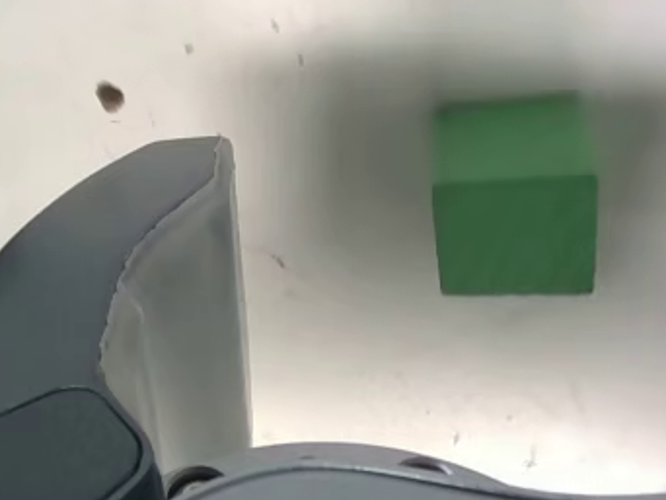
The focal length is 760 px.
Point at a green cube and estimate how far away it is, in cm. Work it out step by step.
Location: (515, 193)
Edges: (433, 194), (596, 194)
Size in pixels = 596 - 433 = 163 px
True size ≈ 3.7 cm
Depth = focal length × true size / size in pixels = 760 × 3.7 / 163 = 17.3 cm
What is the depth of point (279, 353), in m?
0.303
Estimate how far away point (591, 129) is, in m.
0.215
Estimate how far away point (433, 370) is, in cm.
29.0
